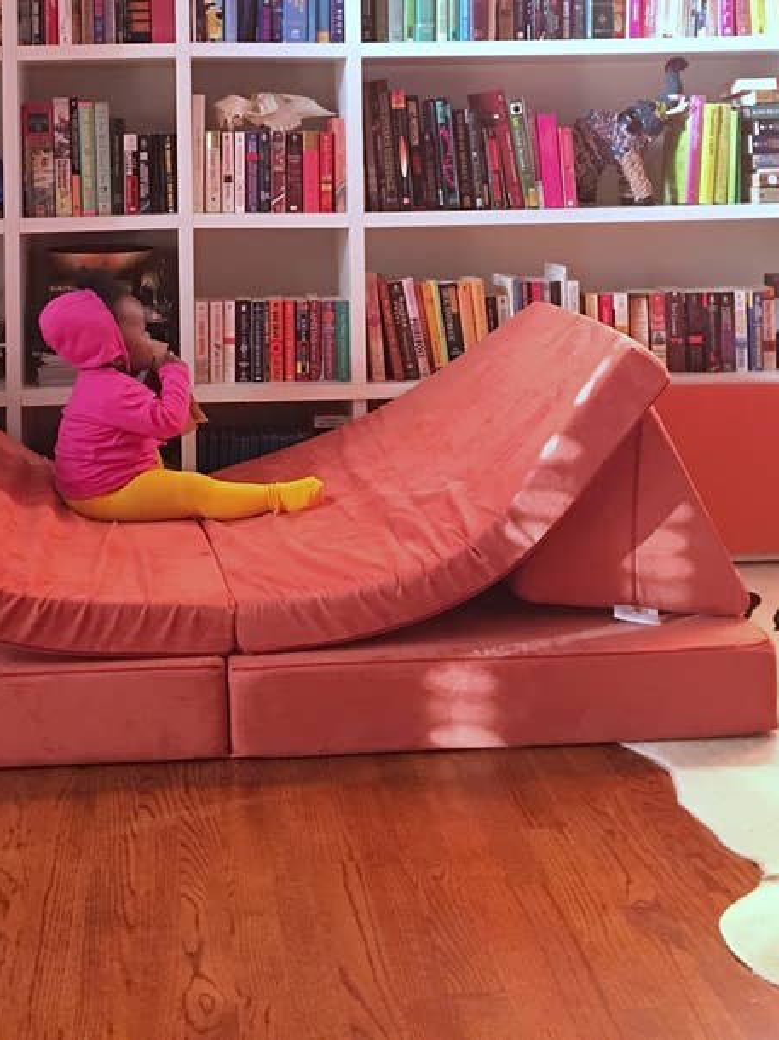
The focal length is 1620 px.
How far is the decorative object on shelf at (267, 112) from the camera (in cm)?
409.0
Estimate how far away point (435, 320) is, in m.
4.102
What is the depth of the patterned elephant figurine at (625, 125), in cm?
411.7
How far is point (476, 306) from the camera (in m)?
4.109
